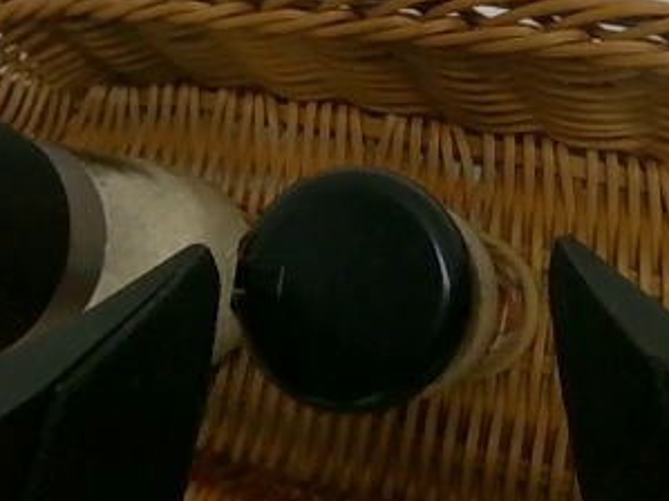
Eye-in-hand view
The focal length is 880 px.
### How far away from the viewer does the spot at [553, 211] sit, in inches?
9

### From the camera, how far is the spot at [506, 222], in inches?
10

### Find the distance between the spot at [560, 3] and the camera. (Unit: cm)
19

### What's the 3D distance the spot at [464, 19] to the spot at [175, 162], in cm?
11

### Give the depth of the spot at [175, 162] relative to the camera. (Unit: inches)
11

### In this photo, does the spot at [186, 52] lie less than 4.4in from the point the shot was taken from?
no

